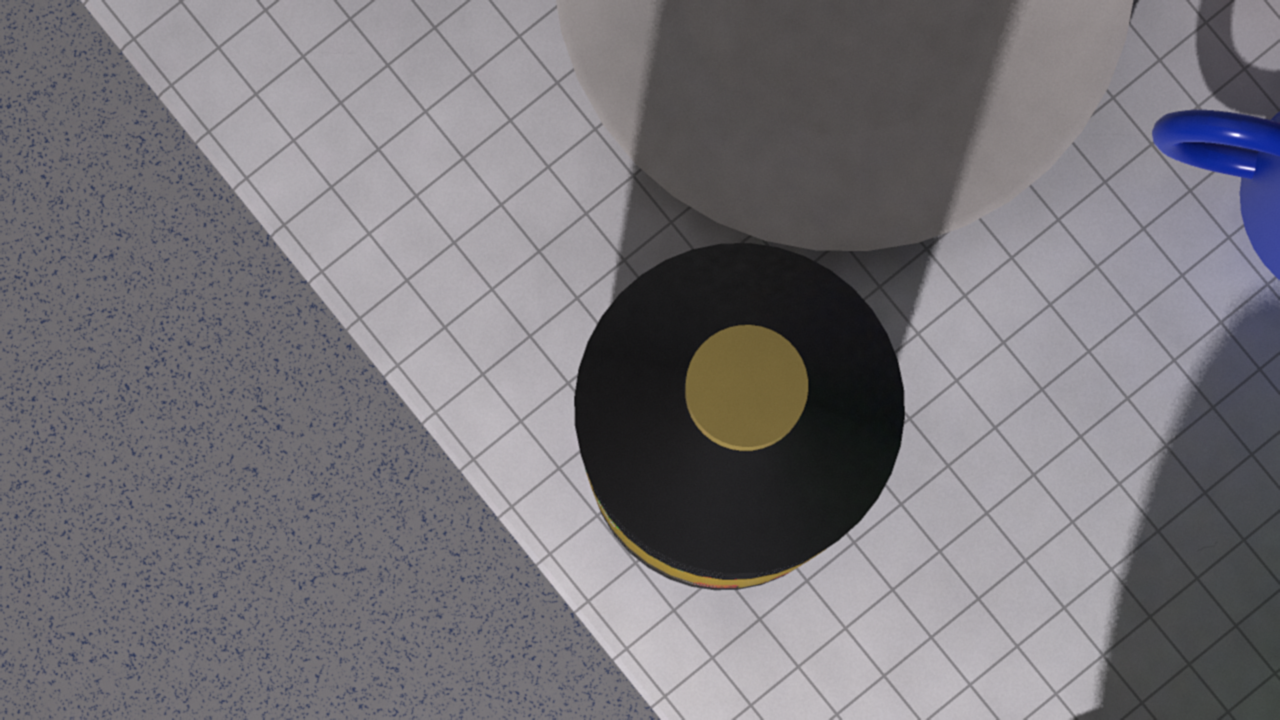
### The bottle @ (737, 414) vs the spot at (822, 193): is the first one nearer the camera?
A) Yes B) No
A

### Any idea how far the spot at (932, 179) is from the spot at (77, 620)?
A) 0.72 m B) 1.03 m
B

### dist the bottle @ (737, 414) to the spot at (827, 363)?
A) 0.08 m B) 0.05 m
B

